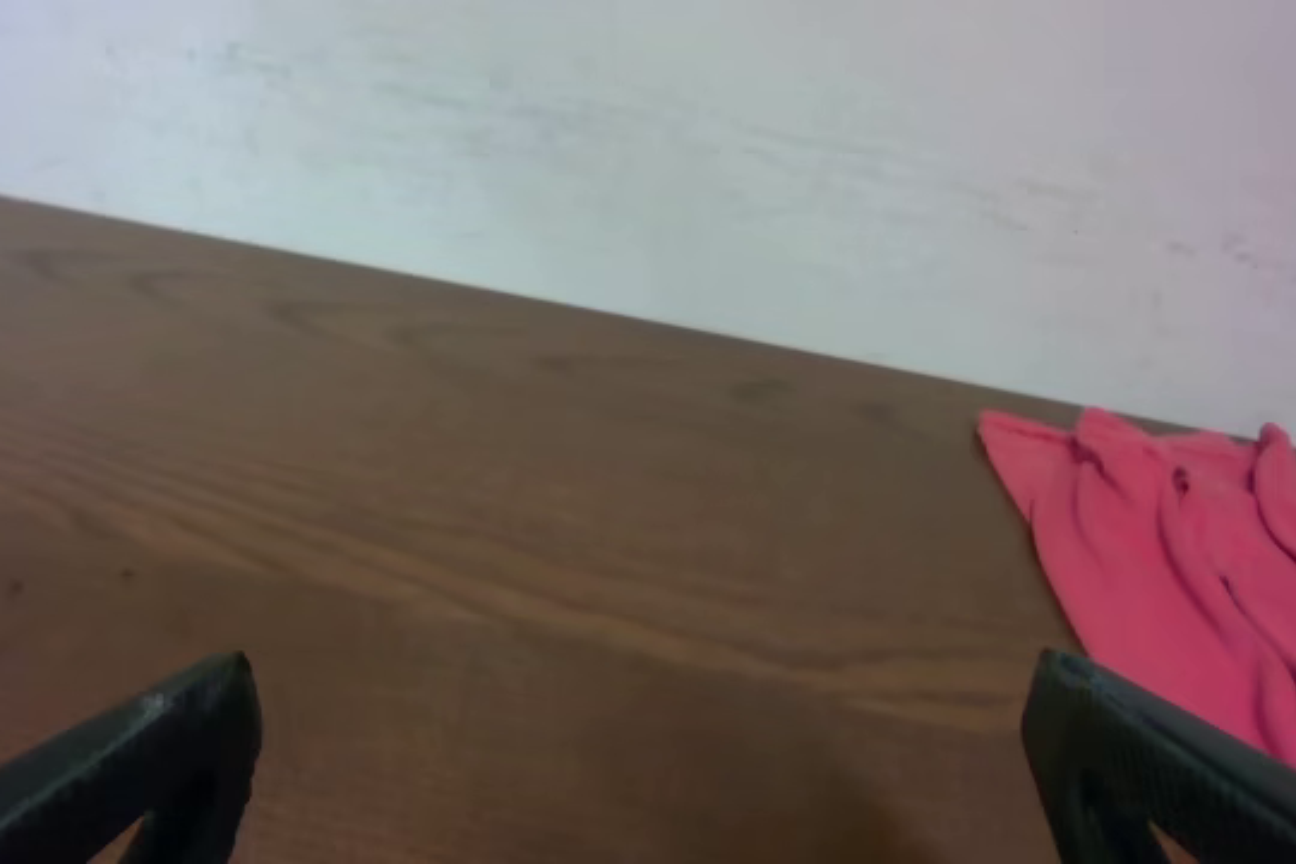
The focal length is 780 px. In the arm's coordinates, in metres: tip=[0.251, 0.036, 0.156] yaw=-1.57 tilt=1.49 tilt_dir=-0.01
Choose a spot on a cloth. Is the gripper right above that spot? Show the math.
Cloth: pixel (1232, 586)
Where the gripper would land: below the picture
Gap right in the picture ≈ 0.316 m
Gap up in the picture ≈ 0.235 m
Picture right, in the arm's axes = (cos(yaw), sin(yaw)) = (cos(-1.57), sin(-1.57)) = (0.001, -1.000)
Picture up, in the arm's axes = (-sin(yaw), cos(yaw)) = (1.000, 0.001)
Move = gap right × picture right + gap up × picture up = 0.316 × (0.001, -1.000) + 0.235 × (1.000, 0.001) = (0.235, -0.316) m
Target = tip + move = (0.251, 0.036) + (0.235, -0.316) = (0.486, -0.280) m
Distance to move = √(0.235² + (-0.316)²) = 0.394 m
Lined up (within 0.02 m)? 0.394 ≥ 0.02, so no
